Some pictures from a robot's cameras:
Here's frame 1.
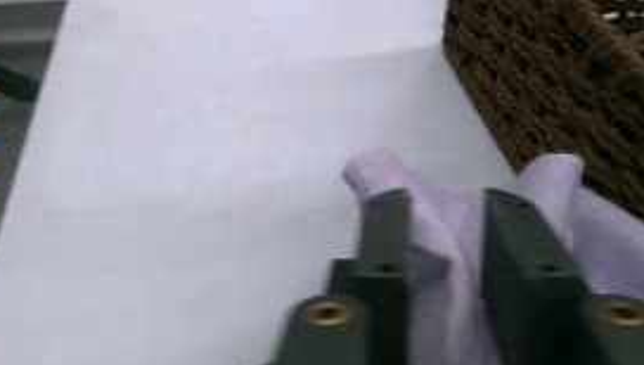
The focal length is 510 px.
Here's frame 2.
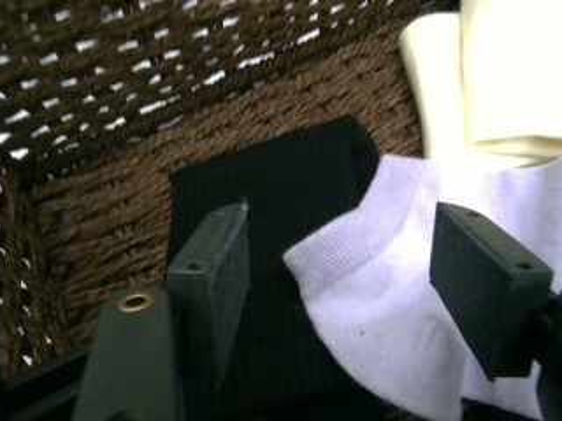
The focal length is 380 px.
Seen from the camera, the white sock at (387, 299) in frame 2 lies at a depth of 120 mm.
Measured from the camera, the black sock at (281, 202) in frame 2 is 141 mm away.
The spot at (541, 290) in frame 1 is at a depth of 72 mm.
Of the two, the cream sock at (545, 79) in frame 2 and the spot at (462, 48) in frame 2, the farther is the spot at (462, 48) in frame 2.
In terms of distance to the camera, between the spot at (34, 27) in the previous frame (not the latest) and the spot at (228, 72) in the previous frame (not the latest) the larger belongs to the spot at (34, 27) in the previous frame (not the latest).
